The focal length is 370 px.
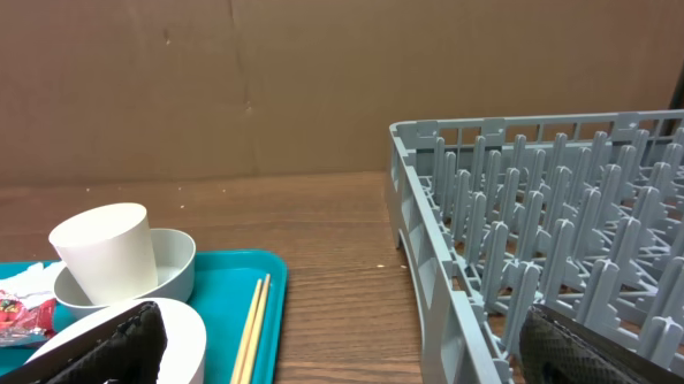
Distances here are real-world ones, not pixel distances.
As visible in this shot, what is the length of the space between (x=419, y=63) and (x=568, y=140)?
248mm

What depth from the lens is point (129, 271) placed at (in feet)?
1.097

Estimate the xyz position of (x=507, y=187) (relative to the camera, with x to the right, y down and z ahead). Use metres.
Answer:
(0.181, -0.004, 0.409)

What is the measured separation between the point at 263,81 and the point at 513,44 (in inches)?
14.84

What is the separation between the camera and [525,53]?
1.813 ft

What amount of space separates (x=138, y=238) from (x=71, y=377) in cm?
29.9

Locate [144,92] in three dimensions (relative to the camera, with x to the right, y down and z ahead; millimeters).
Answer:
(-306, -154, 572)

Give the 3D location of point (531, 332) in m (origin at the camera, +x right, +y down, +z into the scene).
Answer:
(0.046, 0.034, 0.091)

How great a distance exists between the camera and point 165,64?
0.554 meters

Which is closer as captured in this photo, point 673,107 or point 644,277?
point 644,277

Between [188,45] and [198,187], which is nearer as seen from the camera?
[188,45]

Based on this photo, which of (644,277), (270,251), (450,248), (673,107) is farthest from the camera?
(673,107)

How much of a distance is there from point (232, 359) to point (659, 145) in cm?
63.4

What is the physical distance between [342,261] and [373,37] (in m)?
0.331

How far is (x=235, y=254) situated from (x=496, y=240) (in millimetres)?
260

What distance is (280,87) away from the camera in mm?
571

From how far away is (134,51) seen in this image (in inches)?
21.44

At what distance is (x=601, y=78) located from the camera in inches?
22.46

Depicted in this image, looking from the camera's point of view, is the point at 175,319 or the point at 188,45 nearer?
the point at 175,319

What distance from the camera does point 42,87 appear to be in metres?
0.571

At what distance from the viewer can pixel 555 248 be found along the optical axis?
303mm

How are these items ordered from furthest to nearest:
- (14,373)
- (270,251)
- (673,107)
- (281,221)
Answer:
(673,107) > (281,221) > (270,251) > (14,373)

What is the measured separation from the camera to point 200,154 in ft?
2.033
